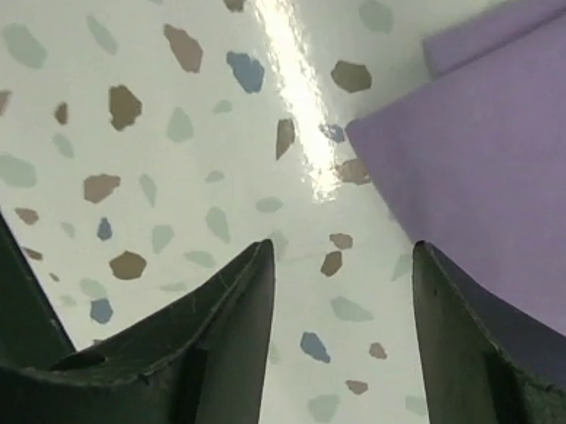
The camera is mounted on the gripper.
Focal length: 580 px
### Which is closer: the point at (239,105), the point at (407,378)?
I'd say the point at (239,105).

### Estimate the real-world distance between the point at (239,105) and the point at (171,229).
I'd say 0.069m.

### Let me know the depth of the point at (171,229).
The camera is 0.269m from the point at (171,229).

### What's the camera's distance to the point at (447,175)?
About 0.214m from the camera.

